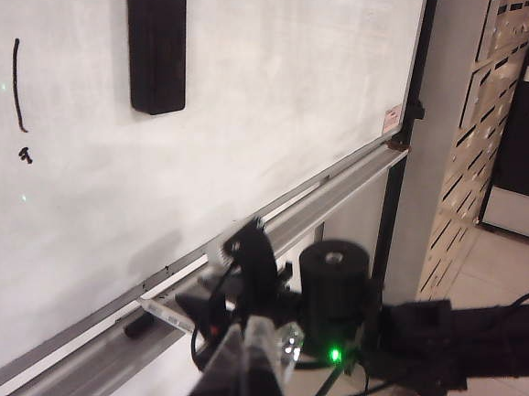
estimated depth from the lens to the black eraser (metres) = 0.393
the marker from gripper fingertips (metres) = 0.438
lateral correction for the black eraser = left
